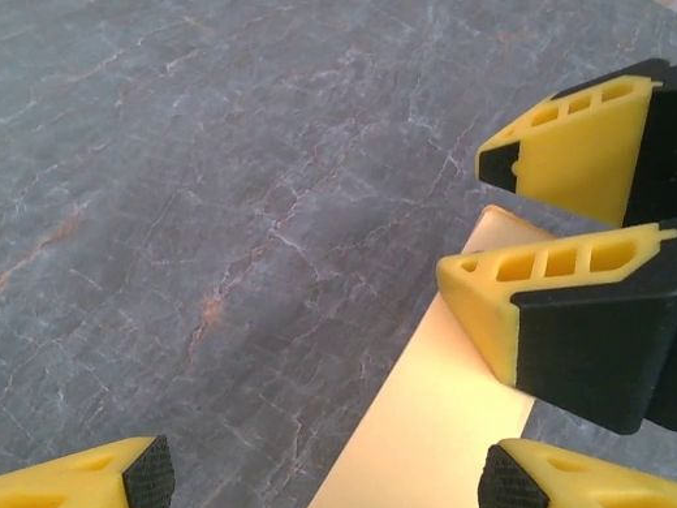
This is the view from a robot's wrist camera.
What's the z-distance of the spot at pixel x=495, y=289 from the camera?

It's roughly 13.9 centimeters from the lens.

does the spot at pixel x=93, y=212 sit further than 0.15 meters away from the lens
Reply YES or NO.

YES.

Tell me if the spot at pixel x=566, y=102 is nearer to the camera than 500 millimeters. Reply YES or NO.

YES.

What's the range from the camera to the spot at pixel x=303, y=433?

Close to 23.8 centimeters.

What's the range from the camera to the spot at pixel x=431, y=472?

That's 13.6 centimeters.

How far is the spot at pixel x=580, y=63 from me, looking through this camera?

Its depth is about 45.6 centimeters.

